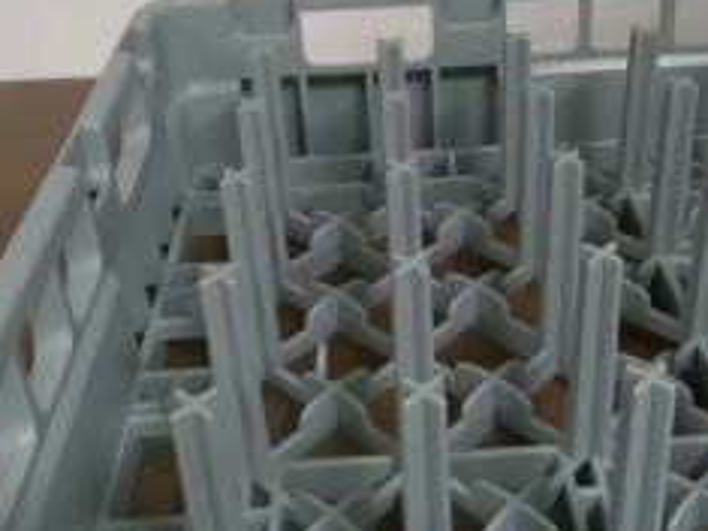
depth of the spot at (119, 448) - 13 inches
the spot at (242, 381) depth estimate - 12 inches
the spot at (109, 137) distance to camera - 14 inches
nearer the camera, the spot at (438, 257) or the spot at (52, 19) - the spot at (438, 257)
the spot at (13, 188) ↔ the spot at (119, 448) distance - 9 inches
